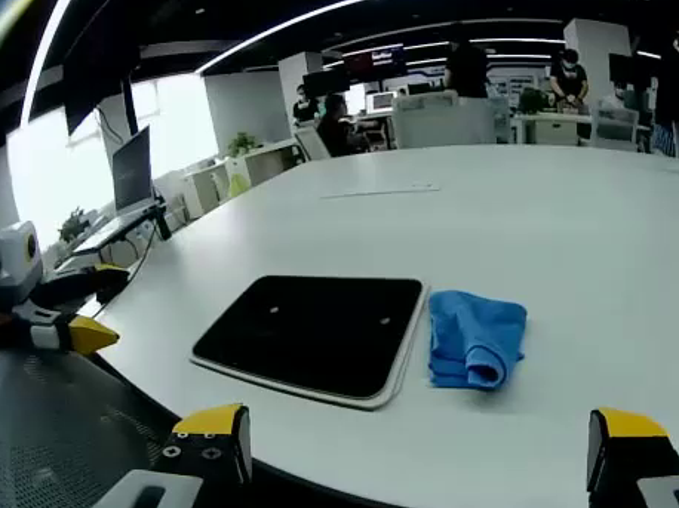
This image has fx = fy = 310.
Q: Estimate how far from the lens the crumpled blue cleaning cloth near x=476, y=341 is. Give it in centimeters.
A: 18.9
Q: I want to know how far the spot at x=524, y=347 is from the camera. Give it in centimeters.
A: 20.4
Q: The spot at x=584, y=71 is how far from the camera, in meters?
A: 2.795
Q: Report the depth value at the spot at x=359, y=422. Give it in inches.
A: 7.6
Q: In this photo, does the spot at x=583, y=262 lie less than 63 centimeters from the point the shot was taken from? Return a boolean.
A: True
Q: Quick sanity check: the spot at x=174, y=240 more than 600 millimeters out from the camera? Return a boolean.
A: True
